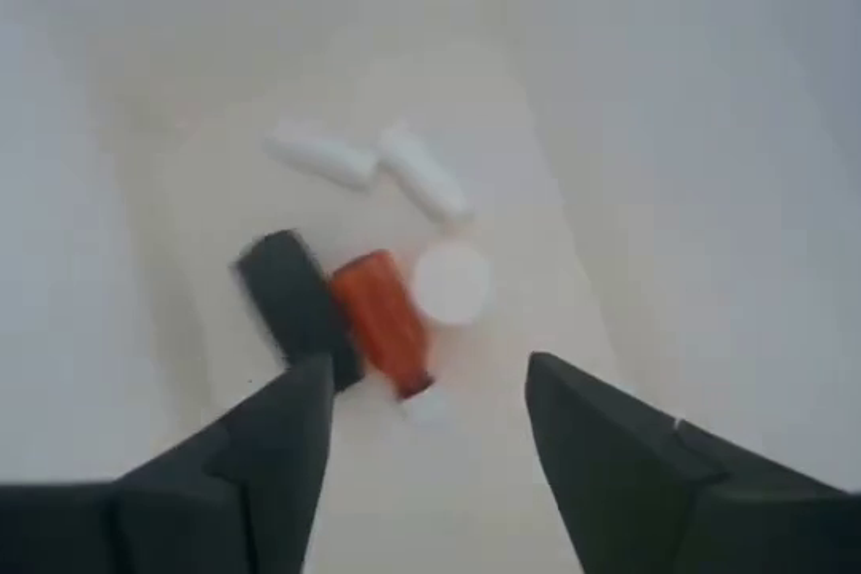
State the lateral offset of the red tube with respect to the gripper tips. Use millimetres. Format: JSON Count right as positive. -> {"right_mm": -7}
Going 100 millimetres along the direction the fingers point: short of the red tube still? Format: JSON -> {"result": true}
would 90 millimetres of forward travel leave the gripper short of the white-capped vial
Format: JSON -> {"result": true}
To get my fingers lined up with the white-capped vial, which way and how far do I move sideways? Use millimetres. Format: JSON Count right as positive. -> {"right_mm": 28}
